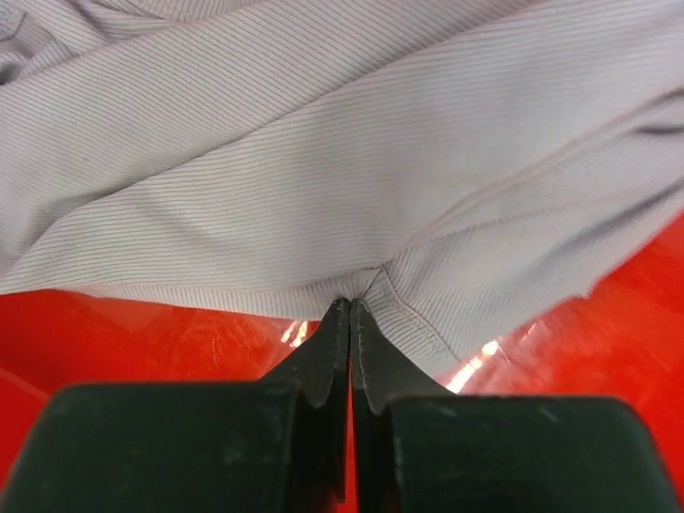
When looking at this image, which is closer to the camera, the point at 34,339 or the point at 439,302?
the point at 439,302

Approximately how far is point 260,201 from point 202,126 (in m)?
0.029

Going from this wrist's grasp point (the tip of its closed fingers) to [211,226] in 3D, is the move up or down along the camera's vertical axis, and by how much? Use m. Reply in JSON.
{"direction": "up", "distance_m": 0.029}

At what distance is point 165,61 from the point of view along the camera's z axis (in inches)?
4.90

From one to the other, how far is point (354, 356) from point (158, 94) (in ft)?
0.324

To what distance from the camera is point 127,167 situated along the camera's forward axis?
137 millimetres

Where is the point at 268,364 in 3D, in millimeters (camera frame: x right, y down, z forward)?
(-32, 44, 172)

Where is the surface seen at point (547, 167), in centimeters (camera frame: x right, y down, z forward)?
(5.8, -2.6, 12.1)

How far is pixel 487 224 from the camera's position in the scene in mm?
134

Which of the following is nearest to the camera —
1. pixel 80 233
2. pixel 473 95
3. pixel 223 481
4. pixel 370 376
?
pixel 223 481

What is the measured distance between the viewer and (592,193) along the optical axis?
0.408ft

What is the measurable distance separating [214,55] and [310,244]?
0.208ft

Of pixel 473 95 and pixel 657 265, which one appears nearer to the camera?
pixel 473 95

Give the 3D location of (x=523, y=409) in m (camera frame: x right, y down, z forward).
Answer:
(0.014, 0.012, 0.033)

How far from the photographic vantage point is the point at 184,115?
128 millimetres

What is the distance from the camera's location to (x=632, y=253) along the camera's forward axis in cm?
15.4

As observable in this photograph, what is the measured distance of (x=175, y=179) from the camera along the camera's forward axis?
0.441 feet

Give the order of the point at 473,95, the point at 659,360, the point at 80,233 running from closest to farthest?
the point at 473,95 → the point at 80,233 → the point at 659,360

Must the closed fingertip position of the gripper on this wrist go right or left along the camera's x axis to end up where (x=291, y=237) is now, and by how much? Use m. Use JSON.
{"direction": "left", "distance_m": 0.019}

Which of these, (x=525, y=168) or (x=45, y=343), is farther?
(x=45, y=343)

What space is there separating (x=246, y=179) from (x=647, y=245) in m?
0.145

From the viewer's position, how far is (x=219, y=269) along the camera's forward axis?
143 millimetres

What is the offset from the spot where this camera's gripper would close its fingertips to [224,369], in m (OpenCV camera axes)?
(-0.052, 0.028, 0.024)

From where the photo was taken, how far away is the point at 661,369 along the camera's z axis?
0.162 m

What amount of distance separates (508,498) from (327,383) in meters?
0.051

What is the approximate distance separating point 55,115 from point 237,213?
0.067 meters

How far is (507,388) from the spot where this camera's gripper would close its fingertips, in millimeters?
73
